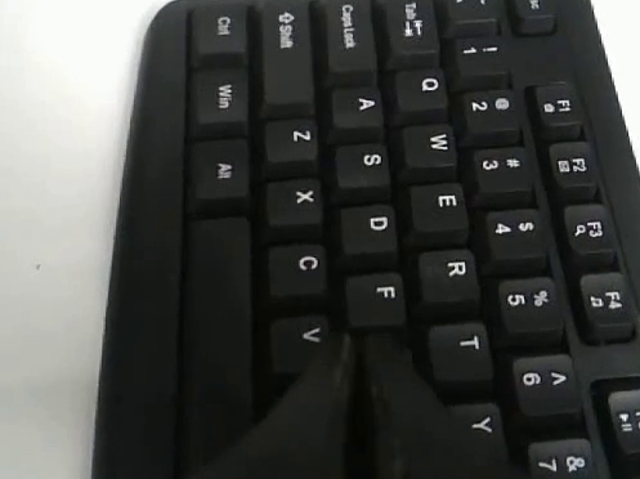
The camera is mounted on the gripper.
Query: Is the arm lined up on the keyboard at (399, 160), give or take 0.02 meters?
A: Yes B: No
Result: B: No
